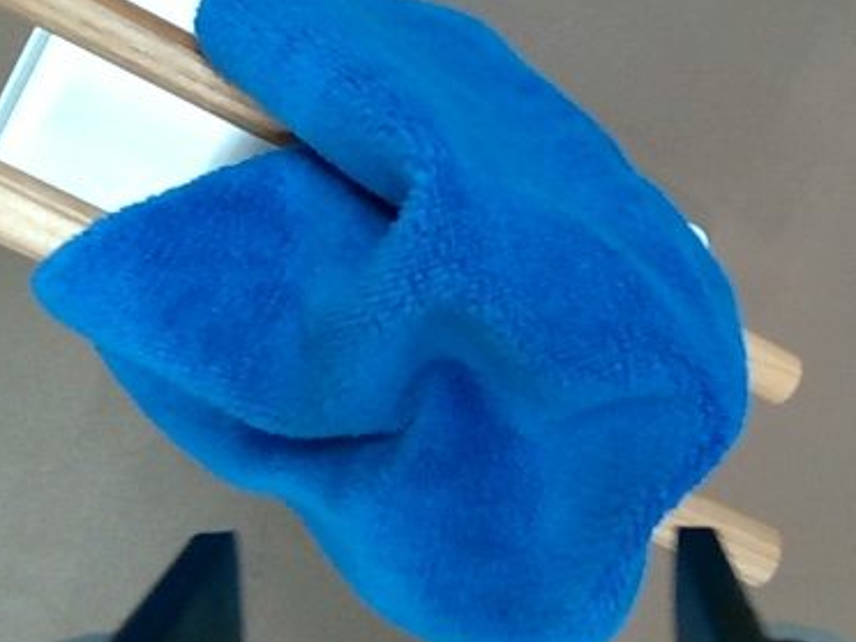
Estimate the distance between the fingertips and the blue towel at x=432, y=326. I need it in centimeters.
4.7 cm away.
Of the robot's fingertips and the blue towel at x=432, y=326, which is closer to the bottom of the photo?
The robot's fingertips are nearer the bottom of the photo than the blue towel at x=432, y=326.
